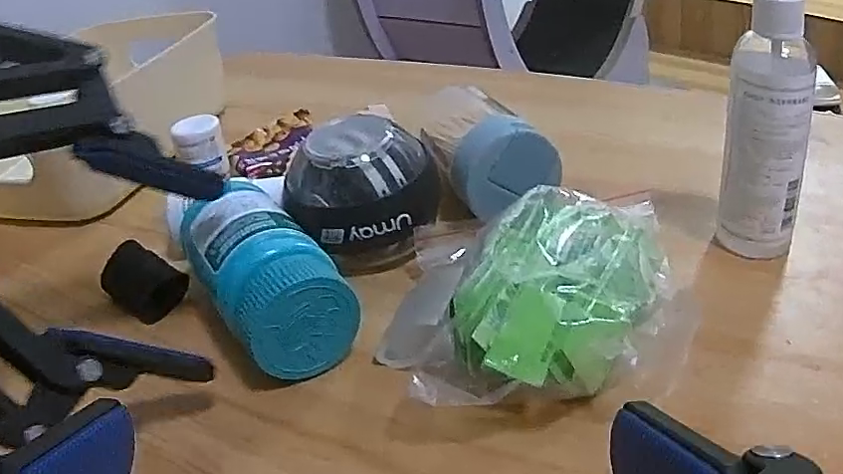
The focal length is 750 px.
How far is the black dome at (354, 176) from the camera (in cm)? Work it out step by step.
Actual span: about 6.7 cm
Edge pixels: (311, 130), (414, 242)
Span in pixels = sqrt((414 - 311)^2 + (242 - 130)^2) = 152 px
Depth = focal length * actual span / span in pixels = 750 * 6.7 / 152 = 33.1 cm
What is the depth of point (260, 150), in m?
0.419
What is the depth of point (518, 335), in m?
0.241
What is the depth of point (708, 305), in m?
0.276
